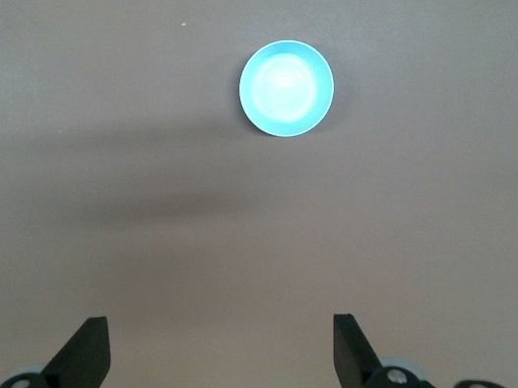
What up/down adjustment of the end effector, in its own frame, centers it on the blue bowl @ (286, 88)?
up by 14.7 cm

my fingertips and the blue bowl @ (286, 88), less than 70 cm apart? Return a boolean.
true

